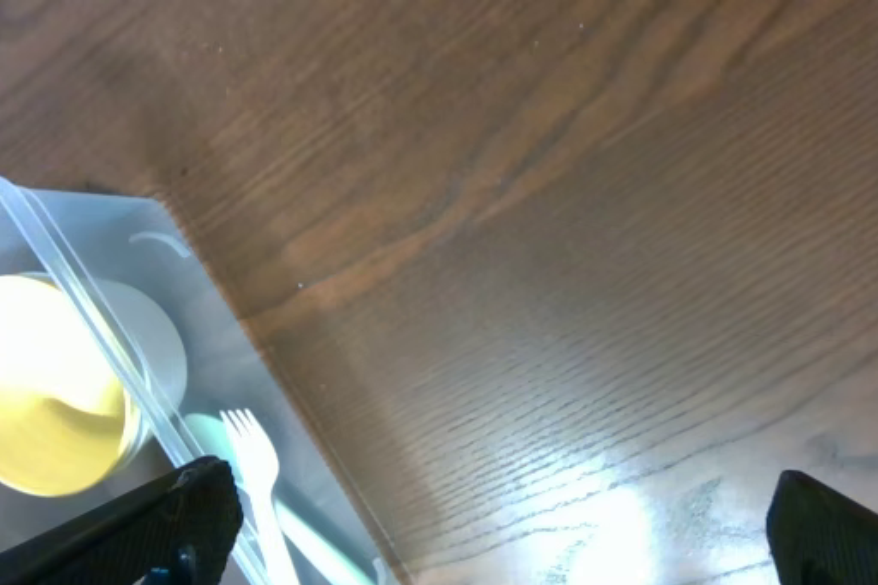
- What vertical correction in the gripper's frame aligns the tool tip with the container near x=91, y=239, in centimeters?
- Down: 2.1 cm.
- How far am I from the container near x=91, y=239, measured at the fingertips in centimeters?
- Approximately 31.1 cm.
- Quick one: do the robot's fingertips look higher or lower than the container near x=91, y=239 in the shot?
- Lower.
